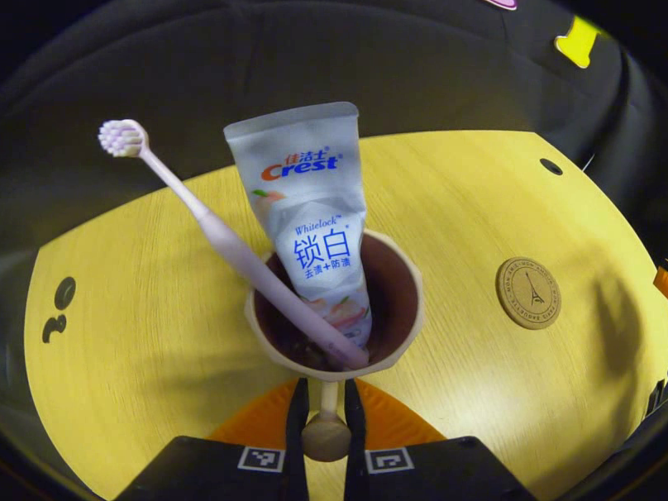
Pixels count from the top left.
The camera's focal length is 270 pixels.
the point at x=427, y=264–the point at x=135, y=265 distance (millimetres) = 298
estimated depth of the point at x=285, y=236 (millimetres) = 104
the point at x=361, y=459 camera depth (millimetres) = 59
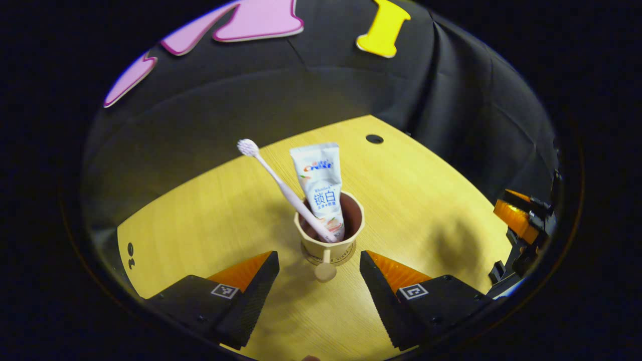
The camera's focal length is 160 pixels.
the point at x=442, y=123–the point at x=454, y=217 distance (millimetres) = 564
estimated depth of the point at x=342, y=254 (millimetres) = 222
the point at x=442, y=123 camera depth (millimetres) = 533
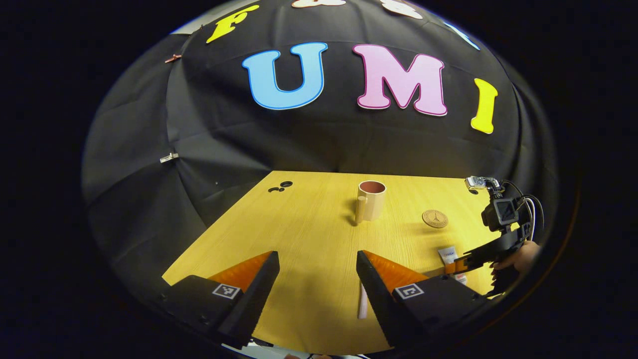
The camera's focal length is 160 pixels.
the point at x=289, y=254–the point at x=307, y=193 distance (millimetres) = 269
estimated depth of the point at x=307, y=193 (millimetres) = 542
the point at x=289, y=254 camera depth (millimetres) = 311
